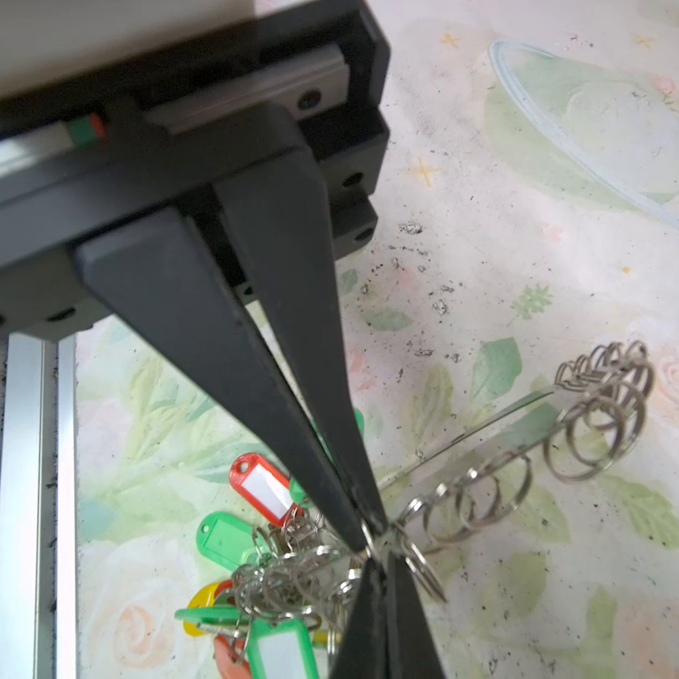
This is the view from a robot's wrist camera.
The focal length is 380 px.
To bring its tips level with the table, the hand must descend 0.127 m.
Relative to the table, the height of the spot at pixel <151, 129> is 0.185 m.
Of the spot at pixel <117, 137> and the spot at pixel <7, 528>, the spot at pixel <117, 137> is higher.
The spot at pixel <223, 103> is 0.183 m above the table.
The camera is 0.234 m above the table.
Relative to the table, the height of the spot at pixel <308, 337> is 0.162 m.
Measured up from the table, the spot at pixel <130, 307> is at 0.173 m.
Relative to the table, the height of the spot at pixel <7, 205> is 0.183 m.
